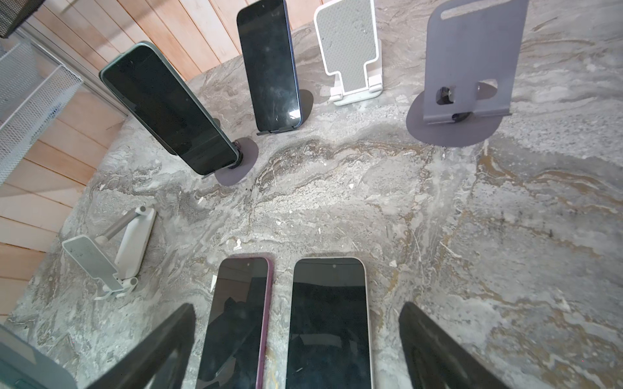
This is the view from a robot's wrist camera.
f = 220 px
Best lateral move for the gripper to clear the dark stand near (308, 101): left.
Increasing the gripper's distance from the grey round-based phone stand near (228, 176) requires a lateral move to the right.
In this shot, the vertical image direction of the dark stand near (308, 101) with respect to the grey round-based phone stand near (228, 176) is up.
